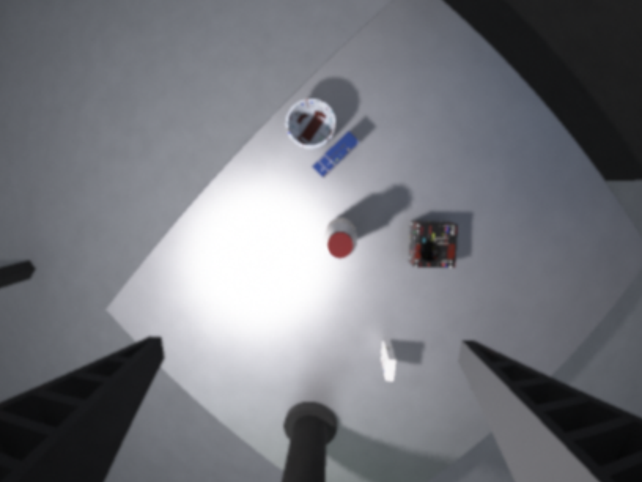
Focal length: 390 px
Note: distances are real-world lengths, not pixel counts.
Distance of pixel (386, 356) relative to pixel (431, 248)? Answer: Approximately 0.174 meters
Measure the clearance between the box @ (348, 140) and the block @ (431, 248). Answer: Approximately 0.134 meters
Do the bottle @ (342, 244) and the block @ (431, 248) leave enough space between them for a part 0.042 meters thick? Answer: Yes
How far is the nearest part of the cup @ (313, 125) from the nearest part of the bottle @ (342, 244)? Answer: Approximately 0.100 meters
